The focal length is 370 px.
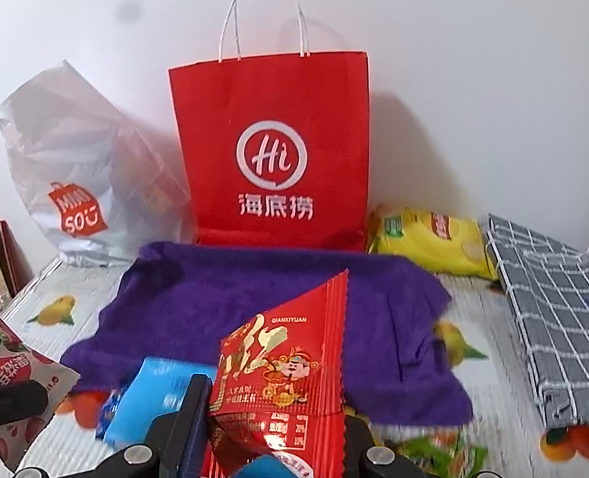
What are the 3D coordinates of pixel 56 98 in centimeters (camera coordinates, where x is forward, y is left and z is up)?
(35.2, 27.8, 18.2)

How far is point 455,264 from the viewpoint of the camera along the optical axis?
1.486ft

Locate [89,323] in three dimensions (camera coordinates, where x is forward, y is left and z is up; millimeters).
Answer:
(393, 253, -99)

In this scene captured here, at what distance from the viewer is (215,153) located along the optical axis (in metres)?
0.428

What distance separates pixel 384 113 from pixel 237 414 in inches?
19.44

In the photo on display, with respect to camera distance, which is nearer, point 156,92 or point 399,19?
point 399,19

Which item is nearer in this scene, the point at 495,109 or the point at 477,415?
the point at 477,415

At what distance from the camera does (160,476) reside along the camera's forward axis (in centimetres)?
6.1

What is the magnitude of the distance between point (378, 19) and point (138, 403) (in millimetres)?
526

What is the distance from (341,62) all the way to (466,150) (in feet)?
0.862

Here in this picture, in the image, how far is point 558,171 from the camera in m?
0.479

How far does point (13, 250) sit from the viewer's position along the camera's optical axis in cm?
71.6

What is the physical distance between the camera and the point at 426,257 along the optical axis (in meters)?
0.456

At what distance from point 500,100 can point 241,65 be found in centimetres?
36.9

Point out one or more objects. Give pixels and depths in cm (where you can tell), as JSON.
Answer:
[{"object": "folded checked cloth", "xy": [578, 317]}, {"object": "yellow chips bag", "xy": [430, 240], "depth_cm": 46.6}, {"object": "shiny red snack packet", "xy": [282, 371], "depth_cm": 8.4}]

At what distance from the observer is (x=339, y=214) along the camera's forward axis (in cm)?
43.5

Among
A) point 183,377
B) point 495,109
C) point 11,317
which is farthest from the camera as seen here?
point 495,109

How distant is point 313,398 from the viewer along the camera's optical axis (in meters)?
0.076
